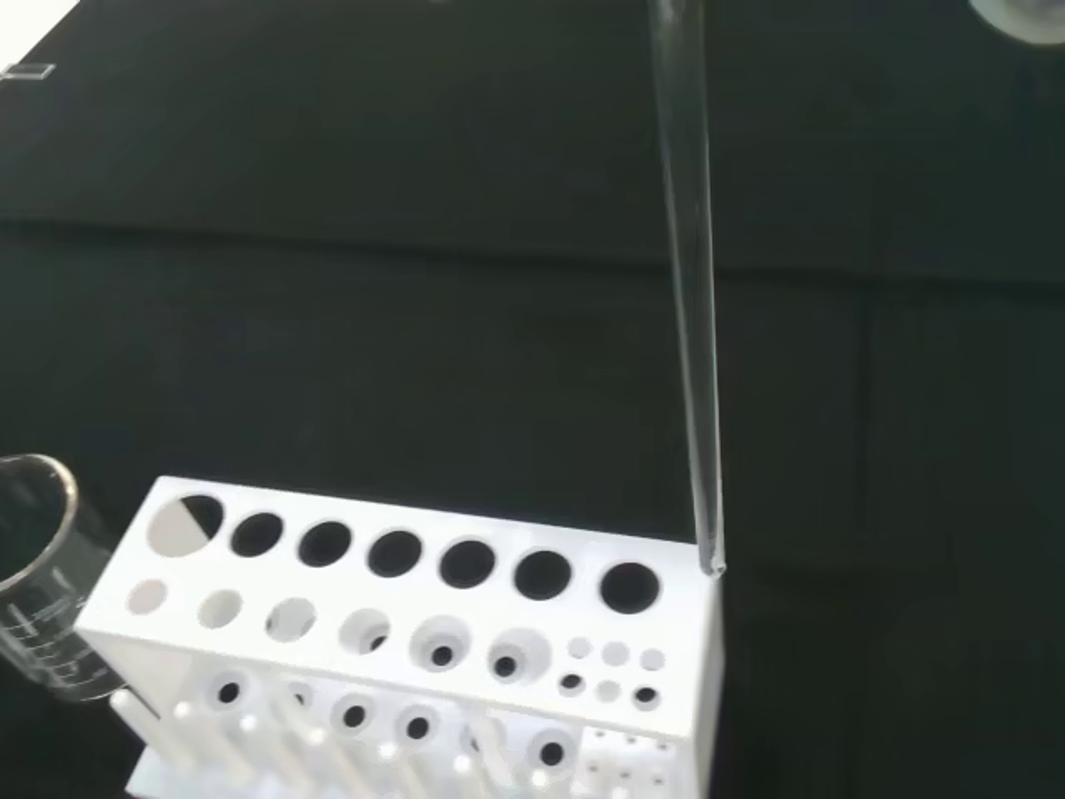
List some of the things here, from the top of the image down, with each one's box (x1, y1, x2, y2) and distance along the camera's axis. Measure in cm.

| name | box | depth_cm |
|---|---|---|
| glass beaker | [0, 454, 123, 701] | 39.8 |
| white test tube rack | [77, 478, 724, 799] | 36.7 |

